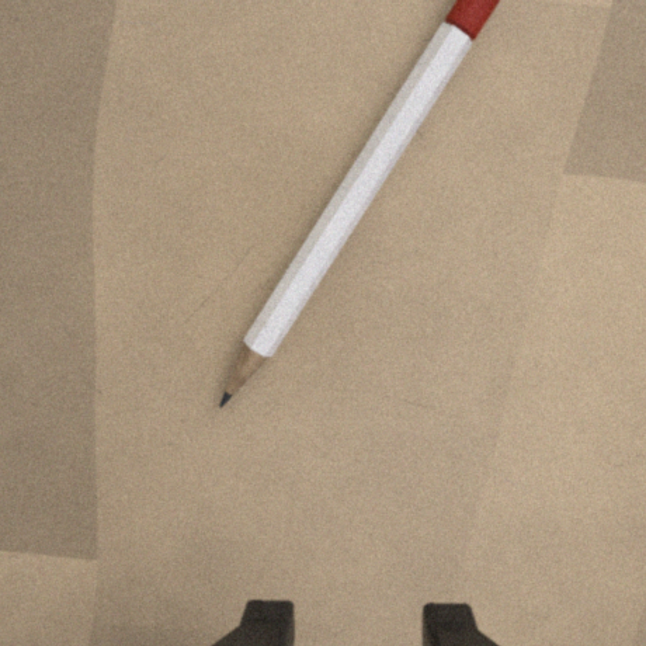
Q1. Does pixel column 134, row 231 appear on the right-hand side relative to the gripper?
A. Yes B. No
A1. B

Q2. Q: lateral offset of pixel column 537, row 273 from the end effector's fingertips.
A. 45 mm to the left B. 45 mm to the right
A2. B

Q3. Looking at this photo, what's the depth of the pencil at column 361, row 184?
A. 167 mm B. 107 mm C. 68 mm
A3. A

